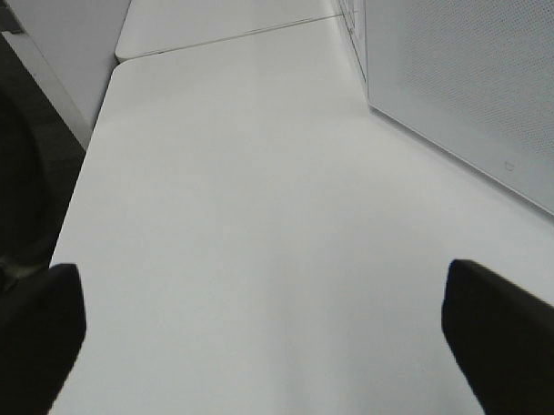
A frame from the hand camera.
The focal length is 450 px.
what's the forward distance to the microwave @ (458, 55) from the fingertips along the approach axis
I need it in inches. 11.2 in
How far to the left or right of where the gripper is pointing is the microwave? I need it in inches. Right 6.5 in
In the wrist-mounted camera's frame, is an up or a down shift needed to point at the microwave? Up
